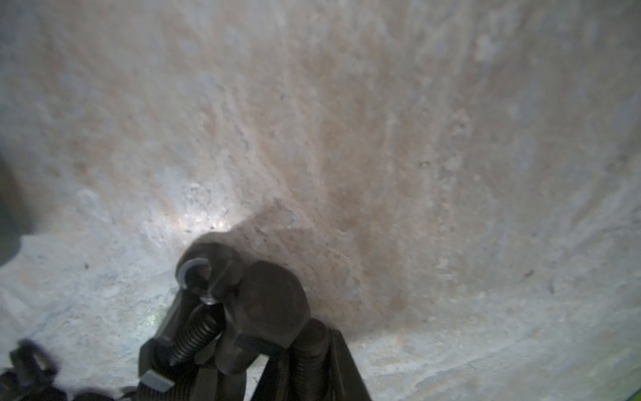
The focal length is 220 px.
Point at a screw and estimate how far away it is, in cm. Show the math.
Pixel: (310, 371)
Opposite edges: (292, 359), (326, 360)
Apparent size = sqrt((326 - 292)**2 + (360 - 359)**2) = 34 px
Physical size ~ 1.2 cm
Distance from the camera = focal length * physical size / apparent size = 220 * 1.2 / 34 = 7.8 cm
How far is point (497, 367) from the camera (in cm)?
10.9
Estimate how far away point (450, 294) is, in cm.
8.8
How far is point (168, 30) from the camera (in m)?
0.052
